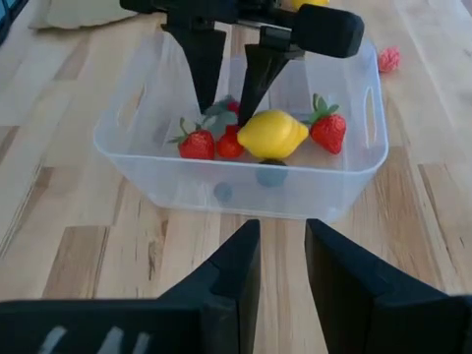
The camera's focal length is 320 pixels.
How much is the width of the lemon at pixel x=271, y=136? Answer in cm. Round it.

Roughly 4 centimetres

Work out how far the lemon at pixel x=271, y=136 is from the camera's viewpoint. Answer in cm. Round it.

Roughly 27 centimetres

